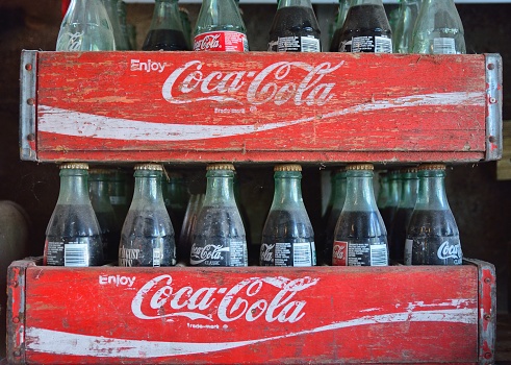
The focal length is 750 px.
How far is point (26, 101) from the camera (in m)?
0.720
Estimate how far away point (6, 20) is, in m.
0.969
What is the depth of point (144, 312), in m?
0.715
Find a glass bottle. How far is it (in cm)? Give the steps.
Location: (73, 223)
Edge pixels: (73, 266), (74, 163)
Apparent span = sqrt((74 - 73)**2 + (266 - 163)**2) = 103 px
Real span ~ 10.3 cm
Distance from the camera = focal length * real span / apparent span = 750 * 10.3 / 103 = 75.0 cm
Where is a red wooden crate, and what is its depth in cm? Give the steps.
Location: (261, 105)
Edge pixels: (24, 105), (499, 105)
Apparent span = 499 - 24 = 475 px
Real span ~ 45.9 cm
Distance from the camera = focal length * real span / apparent span = 750 * 45.9 / 475 = 72.5 cm
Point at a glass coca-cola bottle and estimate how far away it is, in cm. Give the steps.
Location: (360, 223)
Edge pixels: (359, 164), (360, 265)
Apparent span = sqrt((360 - 359)**2 + (265 - 164)**2) = 101 px
Real span ~ 10.3 cm
Distance from the camera = focal length * real span / apparent span = 750 * 10.3 / 101 = 76.5 cm
